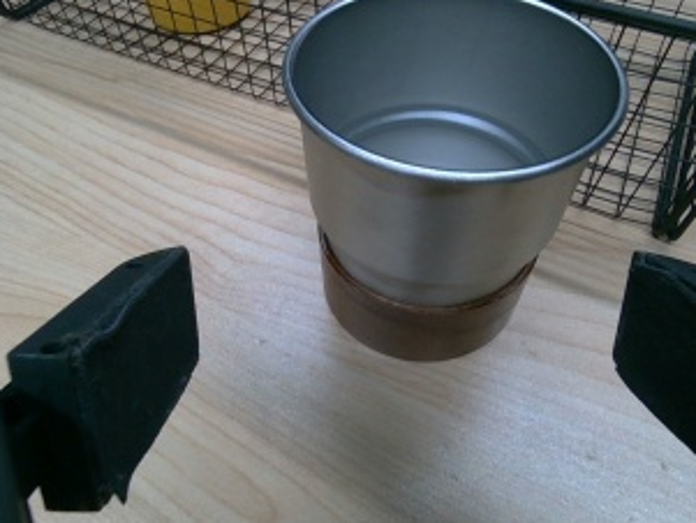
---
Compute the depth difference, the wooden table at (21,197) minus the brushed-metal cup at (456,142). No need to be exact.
5 cm.
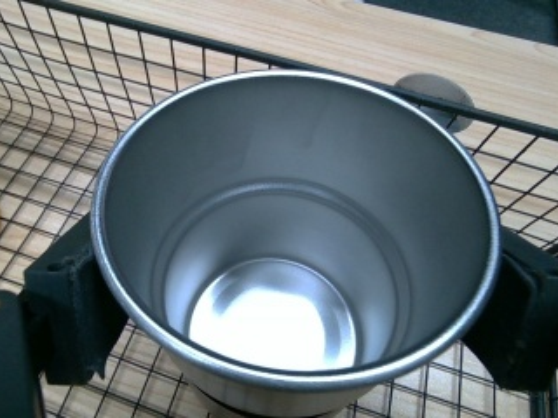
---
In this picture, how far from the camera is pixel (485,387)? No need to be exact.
16 cm.
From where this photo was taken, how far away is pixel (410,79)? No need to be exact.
24 cm.
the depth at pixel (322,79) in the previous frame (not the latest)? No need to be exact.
14 cm.
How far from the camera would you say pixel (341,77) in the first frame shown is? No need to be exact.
14 cm.
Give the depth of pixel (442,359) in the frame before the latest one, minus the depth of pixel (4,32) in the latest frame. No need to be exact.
-7 cm.
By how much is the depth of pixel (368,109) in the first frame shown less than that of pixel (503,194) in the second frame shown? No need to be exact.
5 cm.
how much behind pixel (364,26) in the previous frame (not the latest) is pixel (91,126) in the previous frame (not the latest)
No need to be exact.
10 cm.
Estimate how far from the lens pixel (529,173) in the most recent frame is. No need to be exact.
22 cm.
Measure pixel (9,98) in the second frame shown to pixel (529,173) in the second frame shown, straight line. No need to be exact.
29 cm.
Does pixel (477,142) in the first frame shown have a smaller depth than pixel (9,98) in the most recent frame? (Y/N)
Y.
